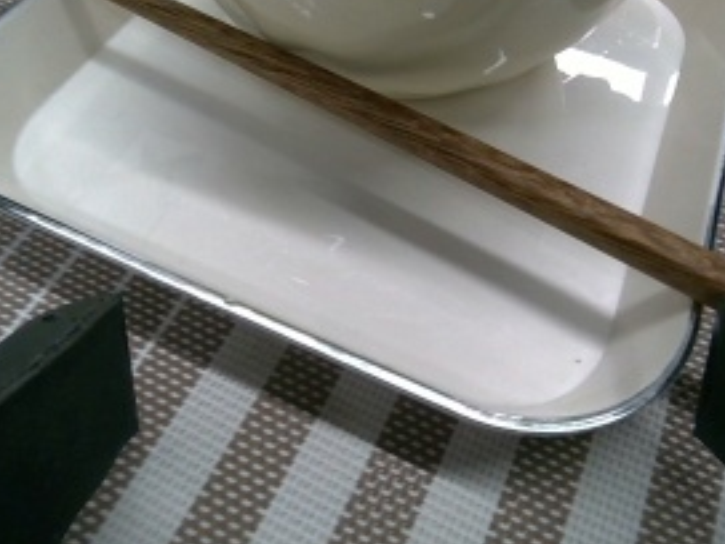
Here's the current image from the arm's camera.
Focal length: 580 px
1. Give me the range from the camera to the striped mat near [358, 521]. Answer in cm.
9.5 cm
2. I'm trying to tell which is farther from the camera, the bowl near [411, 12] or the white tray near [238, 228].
The white tray
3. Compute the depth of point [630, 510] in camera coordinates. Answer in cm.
9.7 cm
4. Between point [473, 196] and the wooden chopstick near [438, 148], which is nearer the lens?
The wooden chopstick near [438, 148]
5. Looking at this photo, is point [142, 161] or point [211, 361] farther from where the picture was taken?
Point [142, 161]
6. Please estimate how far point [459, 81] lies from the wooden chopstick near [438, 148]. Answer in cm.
3.2 cm
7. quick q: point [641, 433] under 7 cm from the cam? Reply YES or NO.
NO
